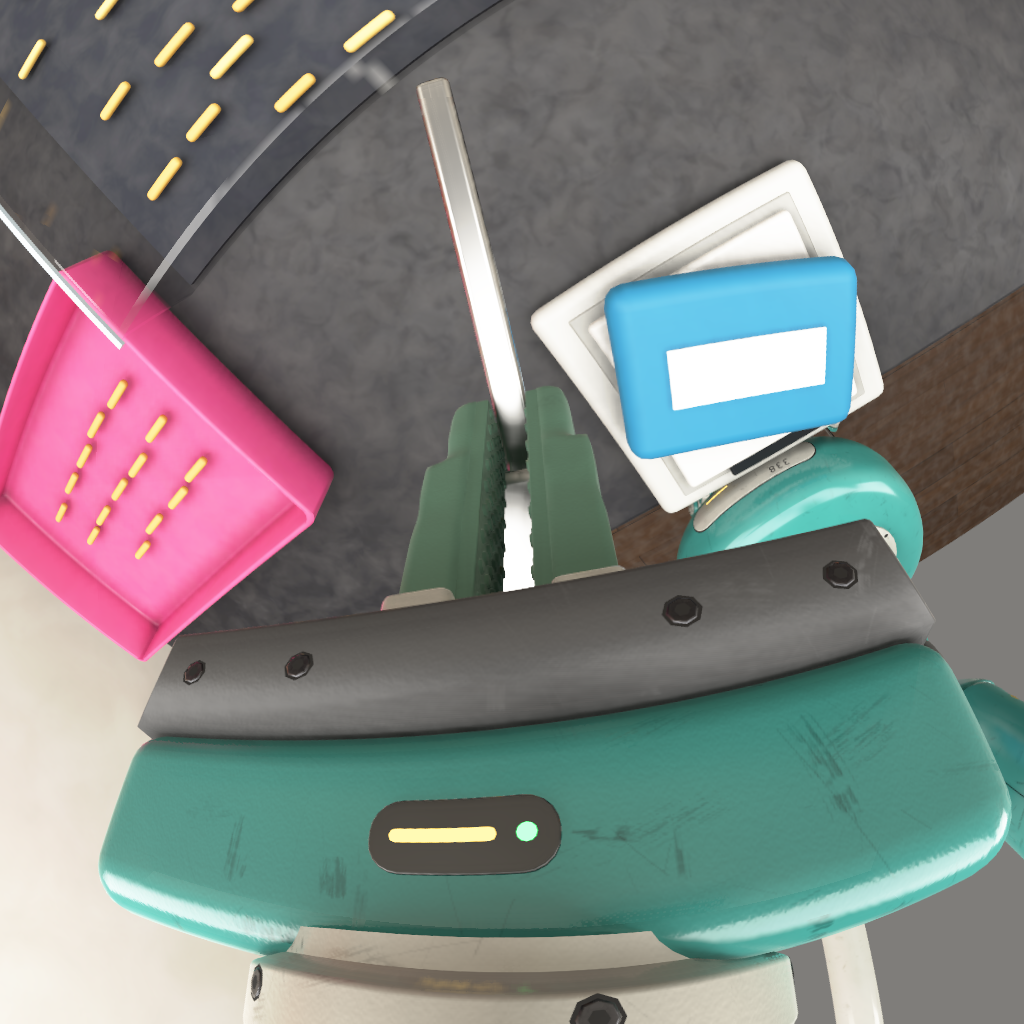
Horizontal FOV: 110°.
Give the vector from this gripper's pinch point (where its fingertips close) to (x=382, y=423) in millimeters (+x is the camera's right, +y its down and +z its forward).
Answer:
(-146, -74, 425)

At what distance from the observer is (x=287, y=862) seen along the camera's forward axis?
44 mm

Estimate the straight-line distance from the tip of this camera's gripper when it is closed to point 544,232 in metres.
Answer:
0.380

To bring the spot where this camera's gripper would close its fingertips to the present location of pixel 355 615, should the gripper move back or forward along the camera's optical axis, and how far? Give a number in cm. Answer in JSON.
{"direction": "back", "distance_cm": 7.9}

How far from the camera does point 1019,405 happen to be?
1287 millimetres

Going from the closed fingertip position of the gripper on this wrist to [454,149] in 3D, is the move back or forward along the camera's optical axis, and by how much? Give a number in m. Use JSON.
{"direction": "back", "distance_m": 0.029}

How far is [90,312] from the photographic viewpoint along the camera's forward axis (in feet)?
1.100

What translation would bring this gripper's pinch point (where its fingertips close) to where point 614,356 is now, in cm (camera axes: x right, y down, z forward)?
(9.1, -11.4, 30.6)

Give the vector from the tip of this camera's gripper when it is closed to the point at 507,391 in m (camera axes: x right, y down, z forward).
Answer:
(-0.002, -0.008, -0.006)

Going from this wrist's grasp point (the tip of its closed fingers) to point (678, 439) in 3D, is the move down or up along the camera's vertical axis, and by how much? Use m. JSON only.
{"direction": "up", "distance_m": 0.045}

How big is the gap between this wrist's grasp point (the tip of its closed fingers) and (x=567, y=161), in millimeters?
389

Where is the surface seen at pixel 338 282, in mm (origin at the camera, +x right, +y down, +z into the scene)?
(-172, -228, 474)

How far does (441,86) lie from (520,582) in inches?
5.91

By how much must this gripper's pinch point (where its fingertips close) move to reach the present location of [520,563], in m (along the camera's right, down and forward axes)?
(0.002, 0.041, 0.008)

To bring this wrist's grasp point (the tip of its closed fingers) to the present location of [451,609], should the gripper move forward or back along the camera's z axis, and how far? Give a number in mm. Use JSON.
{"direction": "back", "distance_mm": 82}

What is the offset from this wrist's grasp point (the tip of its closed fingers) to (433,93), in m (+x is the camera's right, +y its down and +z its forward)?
(-0.023, -0.093, -0.035)

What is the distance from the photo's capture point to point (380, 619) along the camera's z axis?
0.230ft

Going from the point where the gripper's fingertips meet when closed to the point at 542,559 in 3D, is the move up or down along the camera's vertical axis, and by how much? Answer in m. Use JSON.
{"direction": "down", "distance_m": 0.033}
